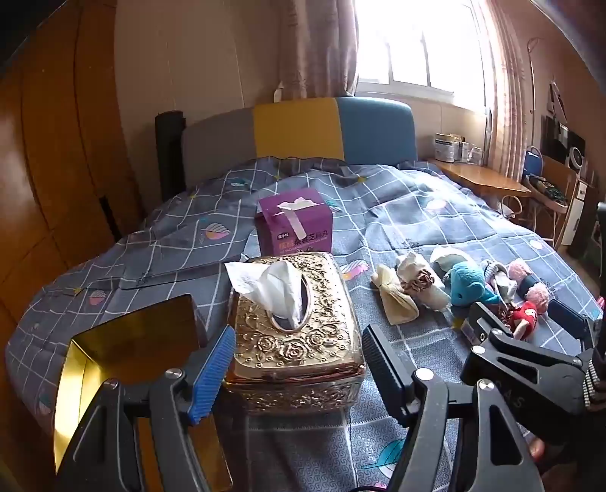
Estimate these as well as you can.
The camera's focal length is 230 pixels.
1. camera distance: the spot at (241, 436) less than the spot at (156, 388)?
No.
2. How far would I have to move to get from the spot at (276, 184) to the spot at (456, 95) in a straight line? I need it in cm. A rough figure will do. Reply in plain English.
roughly 149 cm
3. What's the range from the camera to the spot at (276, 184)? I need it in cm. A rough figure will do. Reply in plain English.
It's 70 cm away.
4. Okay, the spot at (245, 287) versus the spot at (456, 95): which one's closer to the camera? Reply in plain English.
The spot at (245, 287) is the nearer one.
